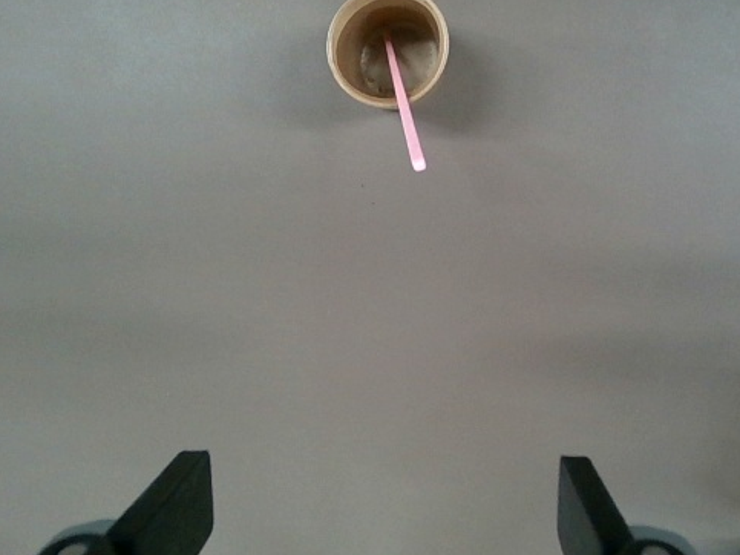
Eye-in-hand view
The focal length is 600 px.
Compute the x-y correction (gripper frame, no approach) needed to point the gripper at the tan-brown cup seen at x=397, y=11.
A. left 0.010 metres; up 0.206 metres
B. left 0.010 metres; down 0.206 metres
A
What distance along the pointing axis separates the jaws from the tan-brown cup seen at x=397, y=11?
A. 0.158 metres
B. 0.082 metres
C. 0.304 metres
C
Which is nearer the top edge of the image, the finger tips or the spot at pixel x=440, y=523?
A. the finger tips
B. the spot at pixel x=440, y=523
A
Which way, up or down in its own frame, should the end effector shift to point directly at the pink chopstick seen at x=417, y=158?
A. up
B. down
A
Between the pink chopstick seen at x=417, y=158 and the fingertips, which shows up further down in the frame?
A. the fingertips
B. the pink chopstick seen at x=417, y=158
A
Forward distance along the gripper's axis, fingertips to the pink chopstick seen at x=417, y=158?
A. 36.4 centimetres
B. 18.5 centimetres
B
